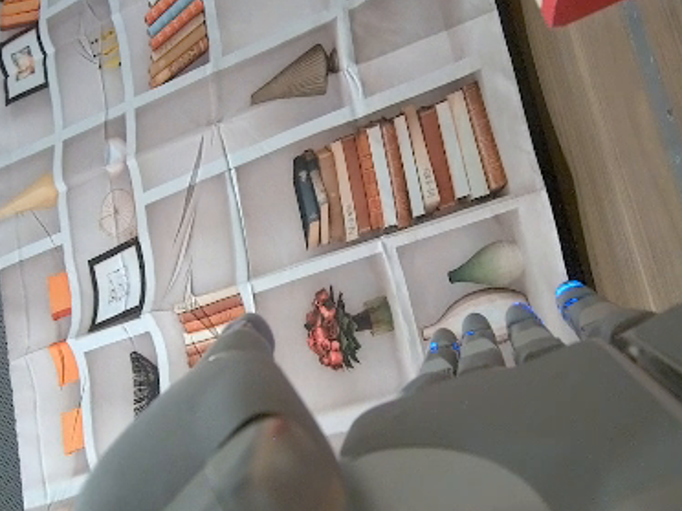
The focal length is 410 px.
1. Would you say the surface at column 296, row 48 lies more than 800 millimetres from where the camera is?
Nope.
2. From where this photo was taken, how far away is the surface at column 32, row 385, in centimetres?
Roughly 65.3 centimetres.
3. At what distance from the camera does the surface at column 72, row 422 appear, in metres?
Close to 0.624 metres.
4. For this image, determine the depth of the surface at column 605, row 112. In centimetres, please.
Looks like 31.5 centimetres.
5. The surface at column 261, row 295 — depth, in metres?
The depth is 0.544 metres.
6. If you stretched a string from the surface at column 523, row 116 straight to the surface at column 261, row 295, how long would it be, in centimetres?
It's about 37.9 centimetres.
